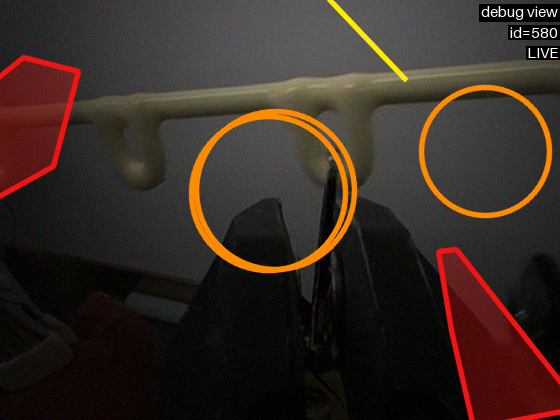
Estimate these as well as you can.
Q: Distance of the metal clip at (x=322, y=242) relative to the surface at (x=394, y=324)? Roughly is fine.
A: 31 millimetres
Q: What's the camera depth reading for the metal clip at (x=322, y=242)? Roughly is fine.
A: 98 millimetres
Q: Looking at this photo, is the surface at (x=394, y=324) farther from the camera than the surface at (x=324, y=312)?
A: No
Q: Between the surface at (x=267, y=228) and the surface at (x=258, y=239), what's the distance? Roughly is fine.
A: 3 millimetres
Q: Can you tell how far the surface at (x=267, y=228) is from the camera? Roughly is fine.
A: 83 millimetres
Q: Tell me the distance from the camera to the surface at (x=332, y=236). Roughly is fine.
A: 92 millimetres
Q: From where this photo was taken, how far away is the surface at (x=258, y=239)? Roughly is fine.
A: 81 millimetres
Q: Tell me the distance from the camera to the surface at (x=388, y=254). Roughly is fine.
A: 79 millimetres
